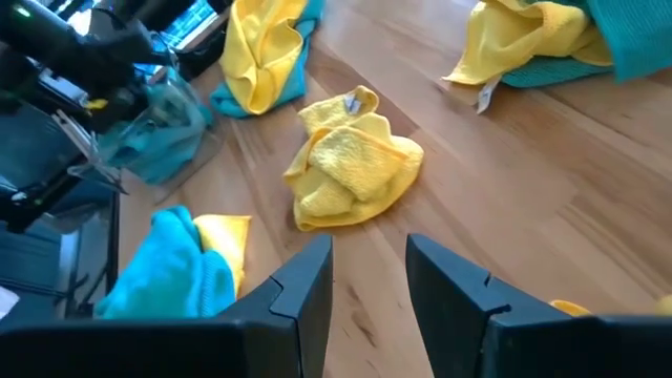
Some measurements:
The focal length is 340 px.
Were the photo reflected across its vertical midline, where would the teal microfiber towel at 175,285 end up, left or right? right
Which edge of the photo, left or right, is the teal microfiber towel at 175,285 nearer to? left
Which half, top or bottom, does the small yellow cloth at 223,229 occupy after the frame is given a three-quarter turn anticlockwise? top
